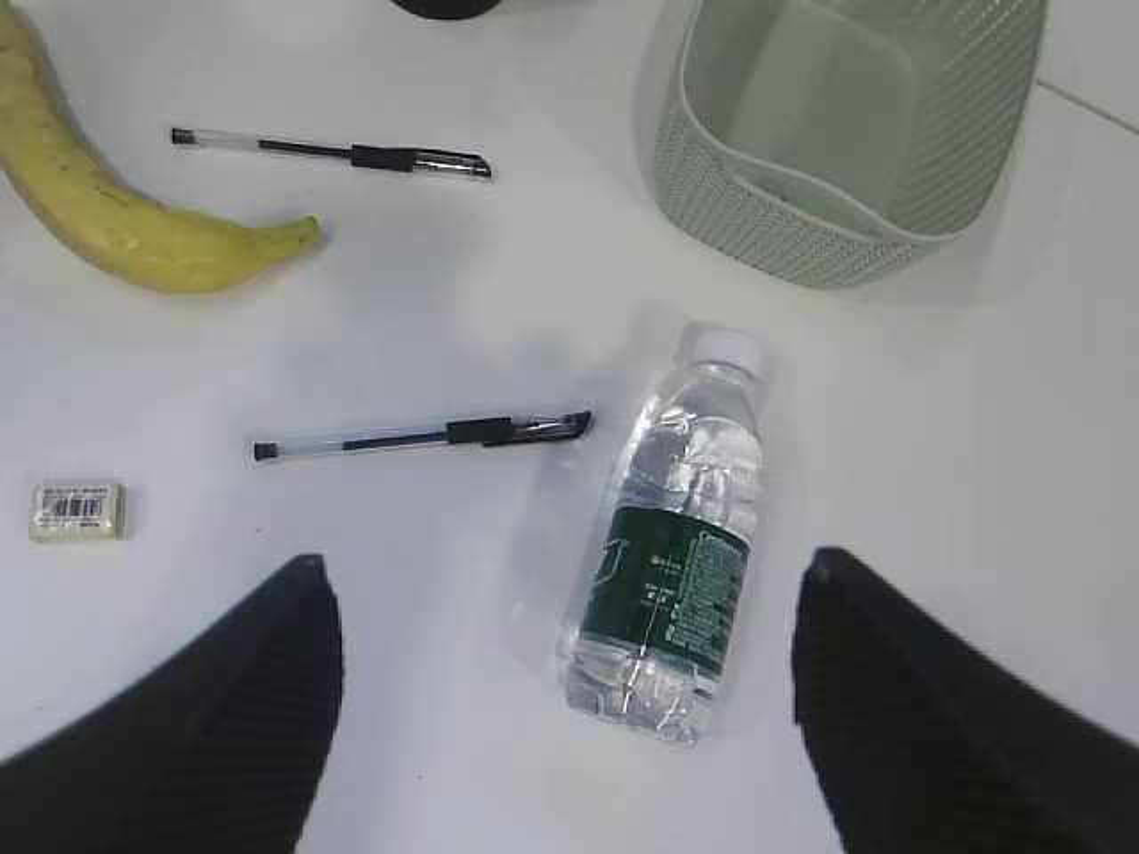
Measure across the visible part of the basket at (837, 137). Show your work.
Actual size ≈ 16.1 cm
Opposite edges: (657, 144), (1011, 144)
Size in pixels = 1011 − 657 = 354 px
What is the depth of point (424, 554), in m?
0.384
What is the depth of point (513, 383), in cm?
41.6
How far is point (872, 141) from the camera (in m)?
0.496
